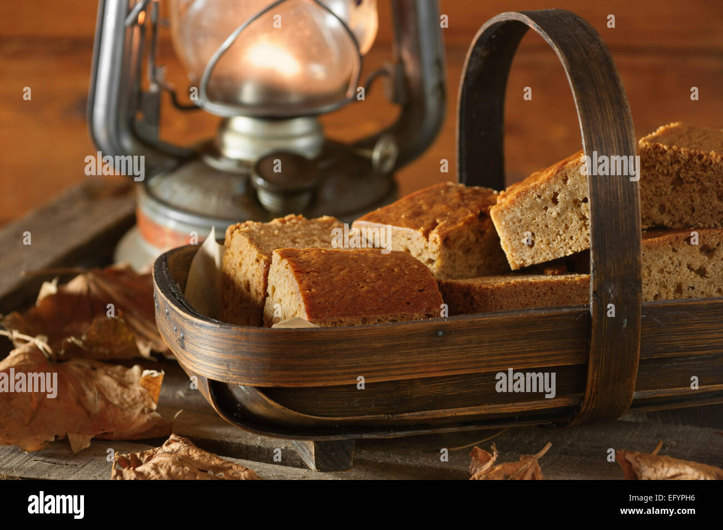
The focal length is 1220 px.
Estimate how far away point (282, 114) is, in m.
0.713
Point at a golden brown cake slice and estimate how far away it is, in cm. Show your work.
Location: (349, 288)
Endpoints: (268, 285), (439, 291)
Size in pixels = sqrt((439 - 268)^2 + (291 - 285)^2) = 171 px
True size: about 6.9 cm
Depth = focal length * true size / size in pixels = 1220 * 6.9 / 171 = 49.2 cm
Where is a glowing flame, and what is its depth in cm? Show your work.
Location: (273, 58)
Endpoints: (248, 48), (301, 70)
Size in pixels = sqrt((301 - 248)^2 + (70 - 48)^2) = 57 px
True size: about 3.3 cm
Depth = focal length * true size / size in pixels = 1220 * 3.3 / 57 = 70.6 cm
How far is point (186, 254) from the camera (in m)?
0.563
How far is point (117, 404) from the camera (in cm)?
54.8
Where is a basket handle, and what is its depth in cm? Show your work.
Location: (602, 192)
Endpoints: (518, 12), (630, 402)
Size in pixels = sqrt((630 - 518)^2 + (402 - 12)^2) = 406 px
True size: about 16.0 cm
Depth = focal length * true size / size in pixels = 1220 * 16.0 / 406 = 48.1 cm
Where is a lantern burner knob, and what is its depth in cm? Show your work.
Location: (285, 181)
Endpoints: (251, 181), (318, 181)
Size in pixels = 318 - 251 = 67 px
True size: about 3.9 cm
Depth = focal length * true size / size in pixels = 1220 * 3.9 / 67 = 71.0 cm
